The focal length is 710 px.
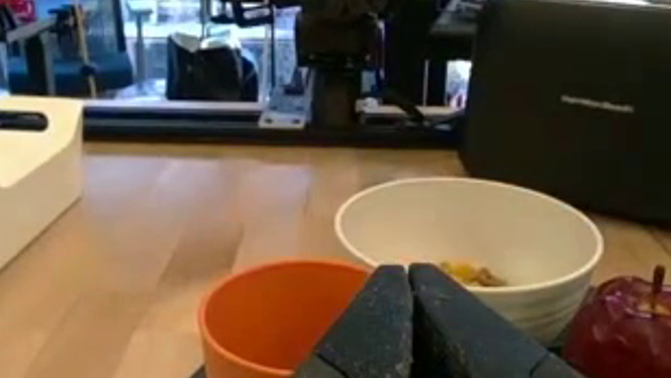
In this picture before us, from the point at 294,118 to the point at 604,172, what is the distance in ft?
1.126

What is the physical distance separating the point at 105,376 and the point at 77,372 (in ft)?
0.053

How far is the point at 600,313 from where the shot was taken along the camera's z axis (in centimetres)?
30.1

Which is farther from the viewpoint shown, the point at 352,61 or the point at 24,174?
the point at 352,61

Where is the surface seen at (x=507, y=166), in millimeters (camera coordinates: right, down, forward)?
(154, -21, 633)

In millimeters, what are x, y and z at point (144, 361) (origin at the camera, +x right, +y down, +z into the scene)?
(-109, 98, 402)

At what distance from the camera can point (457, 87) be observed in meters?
1.229

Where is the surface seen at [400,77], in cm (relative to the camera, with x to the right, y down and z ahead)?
(11.5, -19.9, 124.1)

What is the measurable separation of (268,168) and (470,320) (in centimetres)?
62.3

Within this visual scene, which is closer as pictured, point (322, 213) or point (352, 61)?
point (322, 213)

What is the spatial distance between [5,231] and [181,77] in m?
2.793

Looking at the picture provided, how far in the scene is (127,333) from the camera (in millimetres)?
428

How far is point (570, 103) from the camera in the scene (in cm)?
58.3

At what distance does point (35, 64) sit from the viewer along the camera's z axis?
7.468 feet

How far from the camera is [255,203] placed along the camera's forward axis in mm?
622

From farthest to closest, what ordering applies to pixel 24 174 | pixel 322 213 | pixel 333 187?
pixel 333 187
pixel 322 213
pixel 24 174

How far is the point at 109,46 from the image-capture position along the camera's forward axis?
3.320 metres

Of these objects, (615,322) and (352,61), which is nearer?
(615,322)

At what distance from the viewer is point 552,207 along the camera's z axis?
44.1 cm

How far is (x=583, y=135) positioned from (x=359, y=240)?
0.810 feet

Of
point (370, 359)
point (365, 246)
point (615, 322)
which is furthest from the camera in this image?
point (365, 246)

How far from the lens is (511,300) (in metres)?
0.346

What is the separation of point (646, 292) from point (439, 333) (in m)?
0.252
